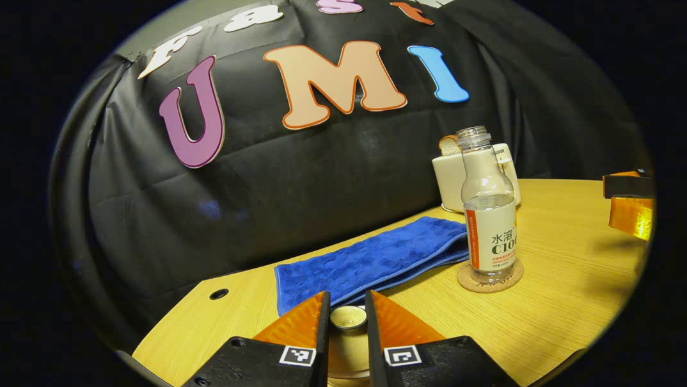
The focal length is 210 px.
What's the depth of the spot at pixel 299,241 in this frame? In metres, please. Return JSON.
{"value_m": 0.511}
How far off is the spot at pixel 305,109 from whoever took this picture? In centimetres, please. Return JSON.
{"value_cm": 47.0}
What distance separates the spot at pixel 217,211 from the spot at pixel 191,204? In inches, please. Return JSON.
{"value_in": 3.4}
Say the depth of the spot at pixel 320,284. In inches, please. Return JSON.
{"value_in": 10.5}
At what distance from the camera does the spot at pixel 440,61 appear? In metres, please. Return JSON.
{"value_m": 0.517}
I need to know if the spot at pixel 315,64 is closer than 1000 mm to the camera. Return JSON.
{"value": true}
